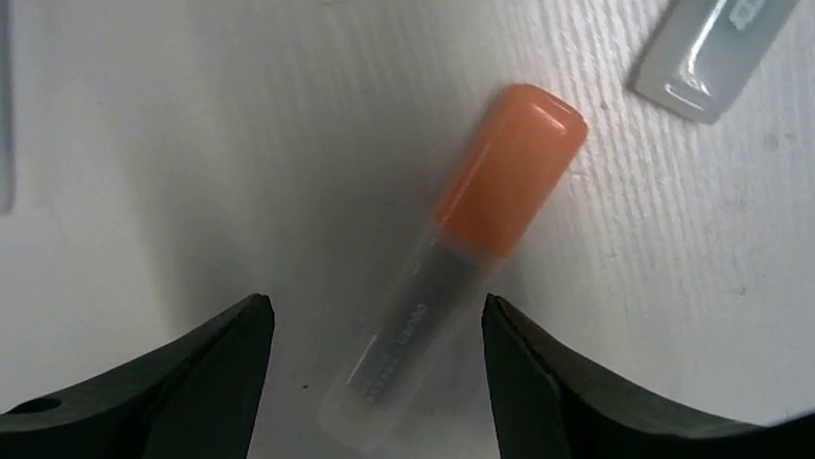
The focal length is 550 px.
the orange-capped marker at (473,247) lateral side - Right
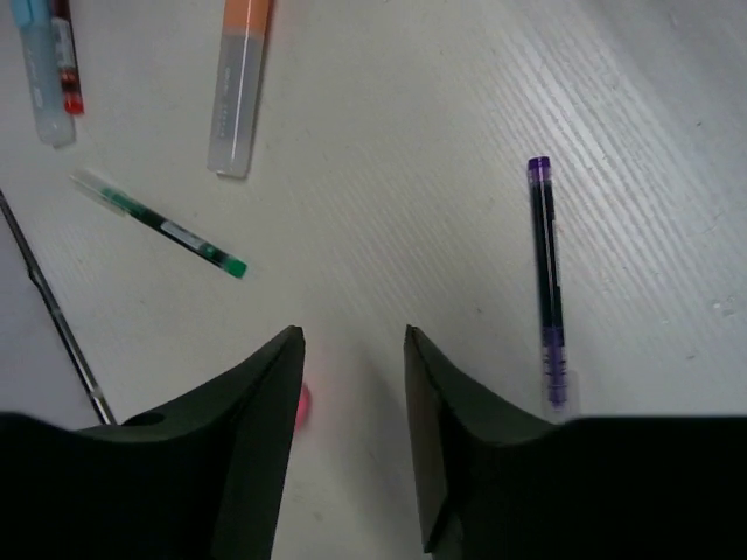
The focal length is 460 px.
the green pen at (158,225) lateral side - Left
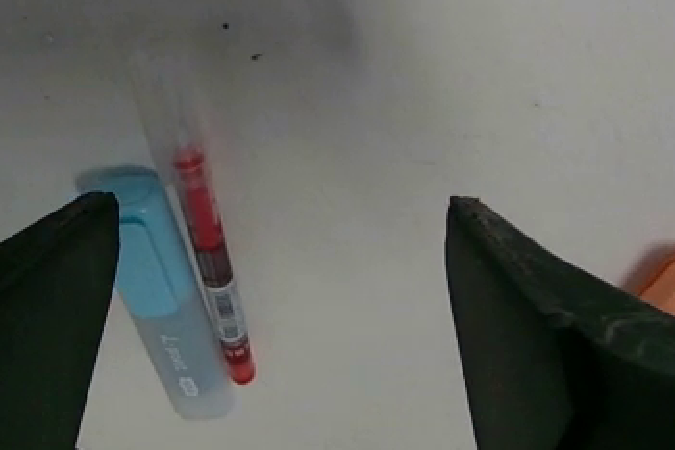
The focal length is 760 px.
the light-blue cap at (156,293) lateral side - Left
